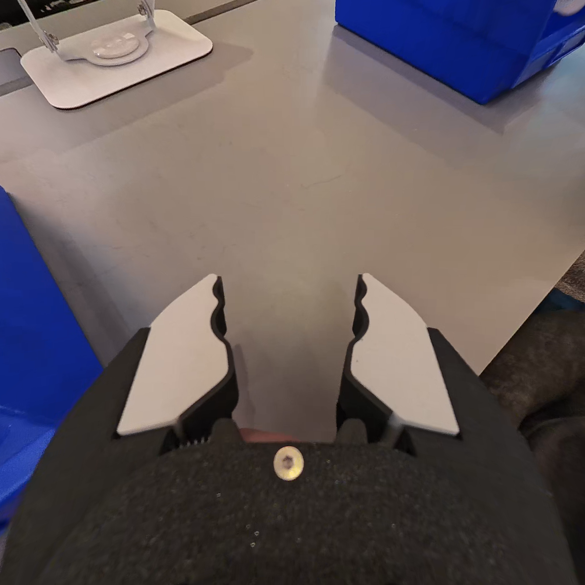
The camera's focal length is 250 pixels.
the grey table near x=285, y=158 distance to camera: 10.2 in.
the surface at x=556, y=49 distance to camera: 10.1 in.
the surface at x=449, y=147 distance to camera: 10.3 in.
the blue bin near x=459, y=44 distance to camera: 10.7 in.
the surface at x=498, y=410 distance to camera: 2.4 in.
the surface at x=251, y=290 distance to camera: 7.8 in.
